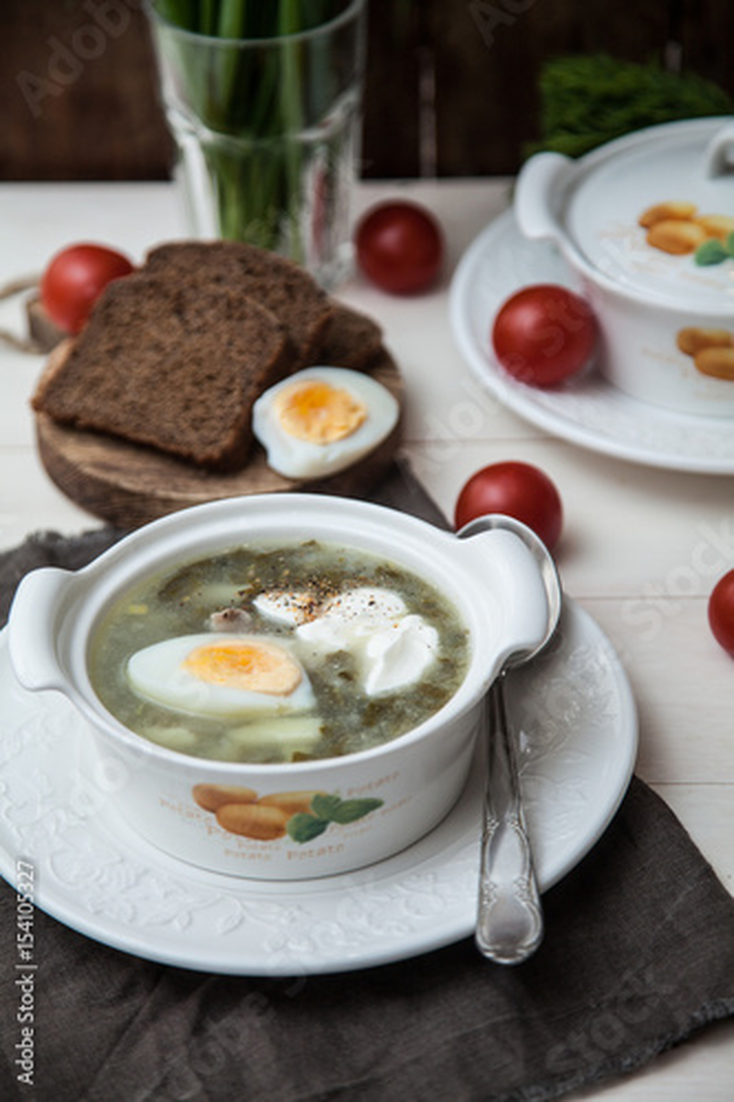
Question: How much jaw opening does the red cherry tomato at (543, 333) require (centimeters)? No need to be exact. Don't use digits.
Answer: Four centimetres

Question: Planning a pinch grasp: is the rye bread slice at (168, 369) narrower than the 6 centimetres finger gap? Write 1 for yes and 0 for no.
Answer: 0

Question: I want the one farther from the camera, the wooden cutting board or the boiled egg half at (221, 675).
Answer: The wooden cutting board

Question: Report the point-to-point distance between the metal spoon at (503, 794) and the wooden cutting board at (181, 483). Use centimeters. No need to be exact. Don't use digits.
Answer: Twenty-three centimetres

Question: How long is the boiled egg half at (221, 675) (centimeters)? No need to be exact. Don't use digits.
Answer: Six centimetres

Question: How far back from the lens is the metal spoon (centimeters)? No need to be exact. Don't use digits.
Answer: Sixty-eight centimetres

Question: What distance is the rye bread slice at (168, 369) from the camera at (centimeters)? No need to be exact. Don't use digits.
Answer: Eighty-eight centimetres

